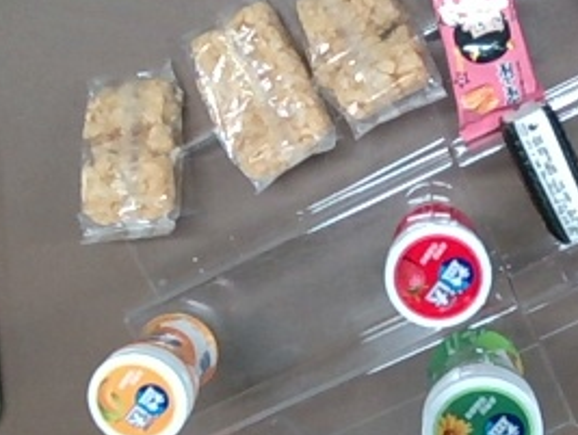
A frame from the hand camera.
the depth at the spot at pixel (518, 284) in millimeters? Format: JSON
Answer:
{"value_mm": 576}
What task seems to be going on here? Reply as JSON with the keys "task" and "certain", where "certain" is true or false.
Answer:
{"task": "picking or arranging snacks and small containers on a clear rack", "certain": false}
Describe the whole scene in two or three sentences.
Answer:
Several packaged snacks and small containers are arranged on or around a clear plastic rack over a grey-brown surface. Three clear packets of pale, crumbly-looking snacks are at the top, with a pink packet and a black package with a white label to the right. Lower down are three containers with round lids, one red, one orange and one green.
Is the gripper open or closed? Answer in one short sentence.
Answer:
I can't tell, because the gripper's fingers aren't clearly visible in this photo.
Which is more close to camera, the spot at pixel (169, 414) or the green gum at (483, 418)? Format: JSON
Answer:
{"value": "green gum at (483, 418)"}
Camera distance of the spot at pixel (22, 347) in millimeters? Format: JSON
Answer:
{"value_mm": 654}
